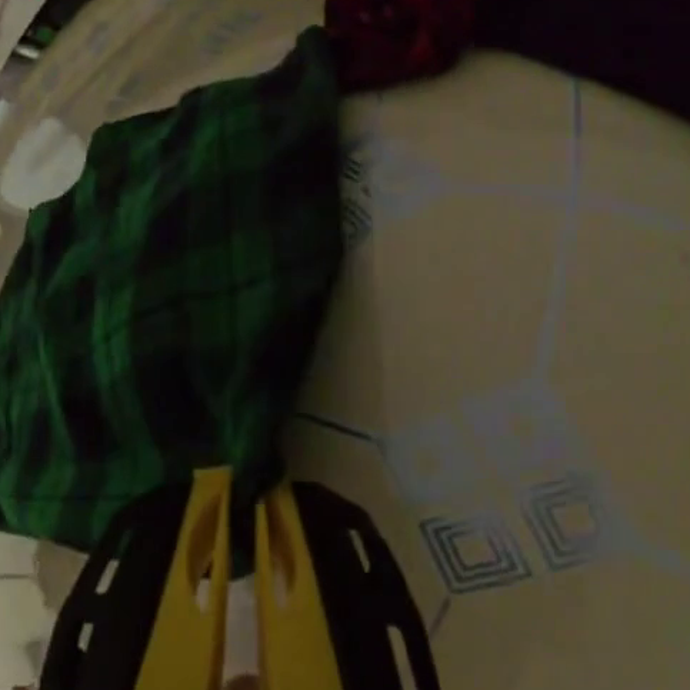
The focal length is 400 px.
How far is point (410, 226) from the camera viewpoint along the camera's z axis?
0.633ft

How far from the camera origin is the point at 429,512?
0.153 metres

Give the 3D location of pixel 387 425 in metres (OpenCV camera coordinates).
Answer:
(0.019, 0.033, 0.171)

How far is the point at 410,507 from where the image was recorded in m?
0.156

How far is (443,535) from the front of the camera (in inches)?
5.78

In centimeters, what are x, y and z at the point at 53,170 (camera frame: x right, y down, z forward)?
(-48.5, -35.7, 59.3)

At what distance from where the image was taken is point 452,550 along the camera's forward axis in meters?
0.143

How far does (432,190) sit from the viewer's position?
0.633 ft

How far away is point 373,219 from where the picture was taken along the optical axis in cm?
20.3

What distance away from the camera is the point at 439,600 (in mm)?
138

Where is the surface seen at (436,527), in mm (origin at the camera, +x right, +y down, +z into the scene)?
(39, 69, 149)

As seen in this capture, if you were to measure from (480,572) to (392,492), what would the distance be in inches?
1.92

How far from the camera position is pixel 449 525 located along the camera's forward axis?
0.147m
